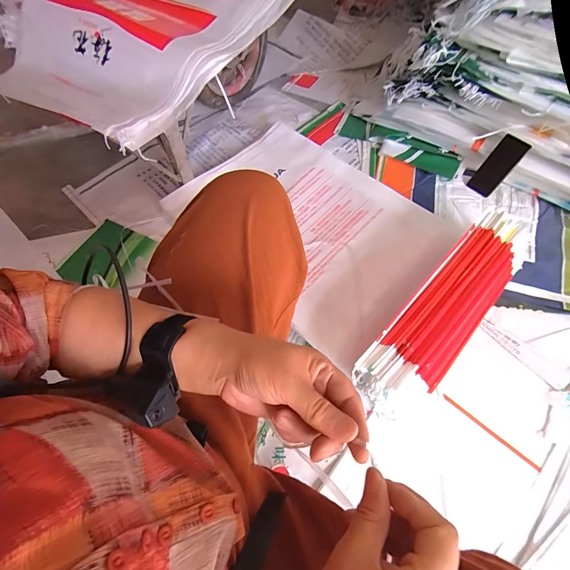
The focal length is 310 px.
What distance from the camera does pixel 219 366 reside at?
0.270 m

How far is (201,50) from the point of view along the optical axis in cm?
65.1

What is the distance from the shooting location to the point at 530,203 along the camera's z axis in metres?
0.919

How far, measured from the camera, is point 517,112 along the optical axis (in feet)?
2.739

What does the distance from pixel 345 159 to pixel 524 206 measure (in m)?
0.556

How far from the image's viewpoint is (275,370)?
25.0 centimetres

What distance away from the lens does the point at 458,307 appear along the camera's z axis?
2.082 feet

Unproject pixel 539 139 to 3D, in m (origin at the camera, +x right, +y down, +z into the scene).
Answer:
(0.678, -0.390, 0.825)

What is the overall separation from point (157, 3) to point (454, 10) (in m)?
0.791

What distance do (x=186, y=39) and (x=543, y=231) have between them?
1.046 metres

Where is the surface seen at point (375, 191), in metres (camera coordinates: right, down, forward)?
(0.279, -0.289, 0.953)

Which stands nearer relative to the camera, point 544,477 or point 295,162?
point 544,477

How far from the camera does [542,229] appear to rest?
884 millimetres

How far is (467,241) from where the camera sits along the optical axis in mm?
692

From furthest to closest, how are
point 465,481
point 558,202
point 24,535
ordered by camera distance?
point 558,202 > point 465,481 > point 24,535

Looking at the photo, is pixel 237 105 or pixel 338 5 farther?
pixel 338 5

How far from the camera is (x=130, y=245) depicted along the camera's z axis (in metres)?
0.903

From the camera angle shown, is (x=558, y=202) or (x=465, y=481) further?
(x=558, y=202)

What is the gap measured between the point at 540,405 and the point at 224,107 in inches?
51.96

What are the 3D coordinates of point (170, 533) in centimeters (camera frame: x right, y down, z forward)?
(-9.0, 19.5, 24.3)

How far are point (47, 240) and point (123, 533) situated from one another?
3.235 ft

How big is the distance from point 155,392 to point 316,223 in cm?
72.1

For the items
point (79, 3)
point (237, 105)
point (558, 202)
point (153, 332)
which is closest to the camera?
point (153, 332)
